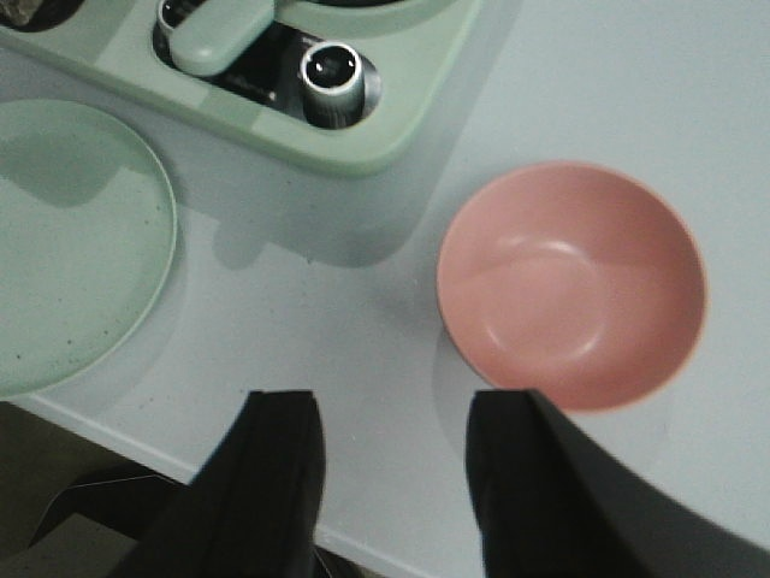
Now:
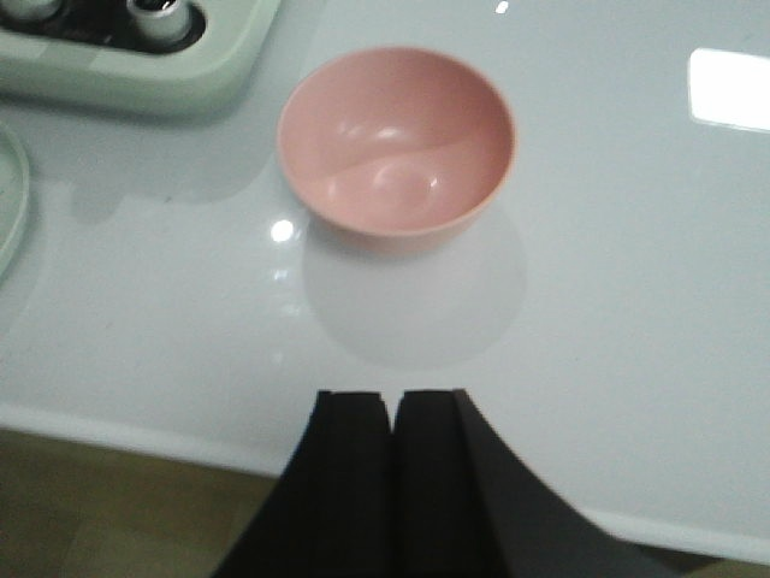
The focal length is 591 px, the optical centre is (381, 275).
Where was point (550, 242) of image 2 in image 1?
[705, 398]
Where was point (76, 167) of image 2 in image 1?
[222, 199]
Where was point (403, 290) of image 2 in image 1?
hidden
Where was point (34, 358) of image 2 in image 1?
[167, 413]
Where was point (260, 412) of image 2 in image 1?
[369, 524]
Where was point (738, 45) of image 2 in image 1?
out of view
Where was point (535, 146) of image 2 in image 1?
[718, 268]
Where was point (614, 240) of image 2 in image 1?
out of view
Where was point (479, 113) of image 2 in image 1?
[673, 262]
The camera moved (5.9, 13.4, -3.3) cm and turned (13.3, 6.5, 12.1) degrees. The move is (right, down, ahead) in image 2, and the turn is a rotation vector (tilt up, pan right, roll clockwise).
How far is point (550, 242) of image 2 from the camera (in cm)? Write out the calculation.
Match in image 1: (705, 398)
Lens distortion: small
Corrected for the turn = (705, 398) rotated by (-13.3, -6.5, -12.1) degrees = (672, 471)
Parallax in y = 471 − 242 = 229 px
Pixels from centre = 471 − 275 = 196 px
Depth = (focal length × move down − pixels from centre × move ahead) / parallax = (591 × 13.4 − 196 × (-3.3)) / 229 = (7919.4 − (-646.8)) / 229 = 8566.2 / 229 = 37.4 cm
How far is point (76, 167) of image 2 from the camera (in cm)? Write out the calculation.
Match in image 1: (222, 199)
Lens distortion: small
Corrected for the turn = (222, 199) rotated by (-13.3, -6.5, -12.1) degrees = (149, 380)
Parallax in y = 380 − 167 = 213 px
Pixels from centre = 380 − 275 = 105 px
Depth = (focal length × move down − pixels from centre × move ahead) / parallax = (591 × 13.4 − 105 × (-3.3)) / 213 = (7919.4 − (-346.5)) / 213 = 8265.9 / 213 = 38.8 cm
